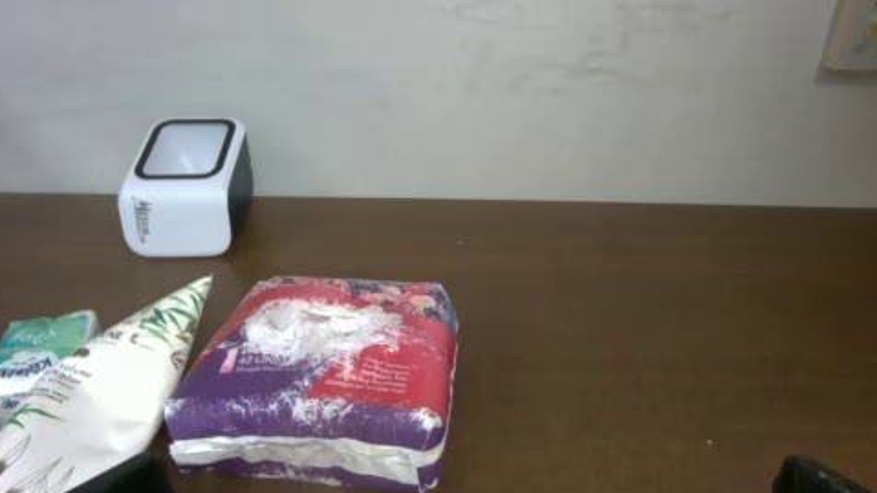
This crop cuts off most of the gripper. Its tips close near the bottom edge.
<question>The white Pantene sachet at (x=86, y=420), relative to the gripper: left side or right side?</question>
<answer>Left for the white Pantene sachet at (x=86, y=420).</answer>
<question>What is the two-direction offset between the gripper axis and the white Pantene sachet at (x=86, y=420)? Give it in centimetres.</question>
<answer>It's 18.8 cm to the left and 11.8 cm down.</answer>
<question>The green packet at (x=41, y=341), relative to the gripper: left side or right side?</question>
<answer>Left for the green packet at (x=41, y=341).</answer>
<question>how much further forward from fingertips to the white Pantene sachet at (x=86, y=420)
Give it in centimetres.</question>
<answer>Approx. 16.0 cm.</answer>
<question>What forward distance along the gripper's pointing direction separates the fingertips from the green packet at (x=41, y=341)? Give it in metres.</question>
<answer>0.231 m ahead.</answer>
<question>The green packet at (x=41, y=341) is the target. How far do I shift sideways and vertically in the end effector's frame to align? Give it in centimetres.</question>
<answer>The in-plane displacement from the gripper axis to the green packet at (x=41, y=341) amounts to 25.7 cm to the left and 11.6 cm down.</answer>
